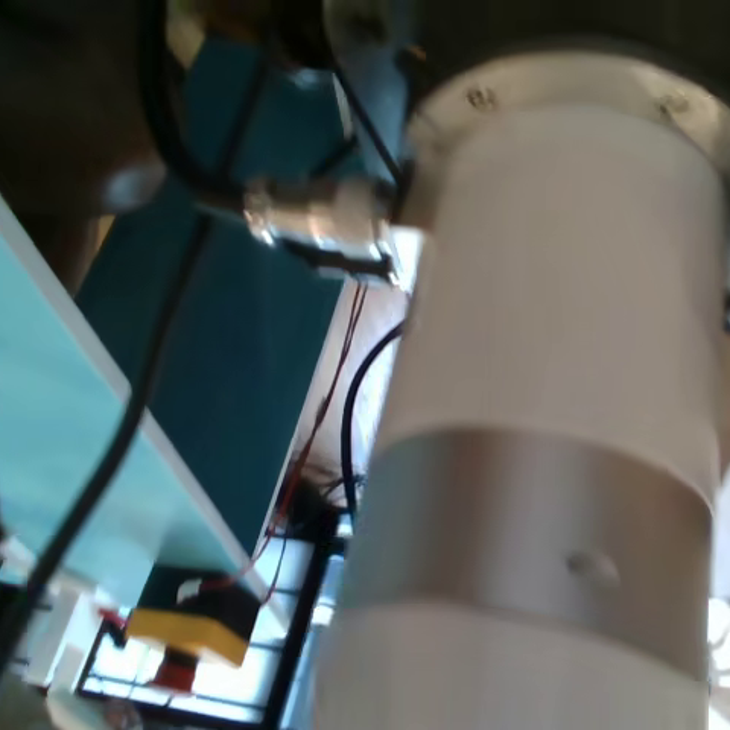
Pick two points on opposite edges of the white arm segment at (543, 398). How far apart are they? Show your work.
Real size ≈ 8.2 cm
Edges: (390, 383), (717, 417)
Apparent size = √((717 - 390)² + (417 - 383)²) = 329 px
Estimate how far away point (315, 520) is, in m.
2.91
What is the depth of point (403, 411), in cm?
22.7
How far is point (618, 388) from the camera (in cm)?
21.3
